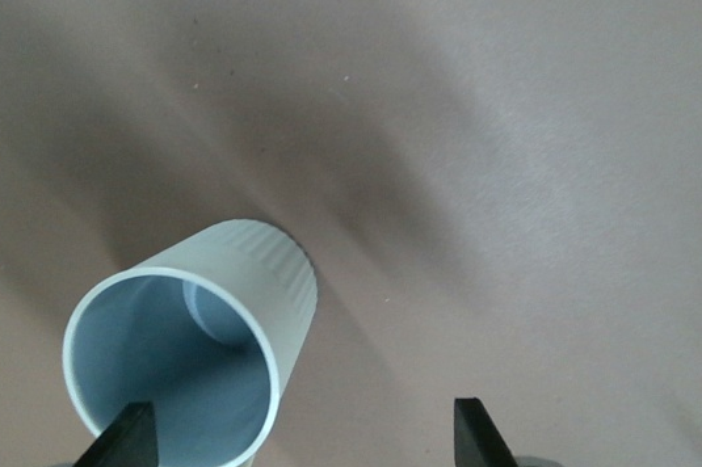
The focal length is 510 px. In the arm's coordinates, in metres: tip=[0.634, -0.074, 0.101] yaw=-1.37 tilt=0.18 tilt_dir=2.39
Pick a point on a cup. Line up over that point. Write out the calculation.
Cup: pixel (196, 332)
Spot straight below the gripper: (345, 297)
Error right in the image ≈ -0.077 m
Error up in the image ≈ -0.018 m
Image right, in the arm's axes = (cos(yaw), sin(yaw)) = (cos(-1.37), sin(-1.37)) = (0.199, -0.980)
Image up, in the arm's axes = (-sin(yaw), cos(yaw)) = (0.980, 0.199)
Move = error right × image right + error up × image up = -0.077 × (0.199, -0.980) + (-0.018) × (0.980, 0.199) = (-0.033, 0.072) m
Goal = tip + move = (0.634, -0.074) + (-0.033, 0.072) = (0.601, -0.002) m
Distance to move = √((-0.033)² + 0.072²) = 0.079 m
Lined up before the move (within 0.02 m)? 0.079 ≥ 0.02, so no
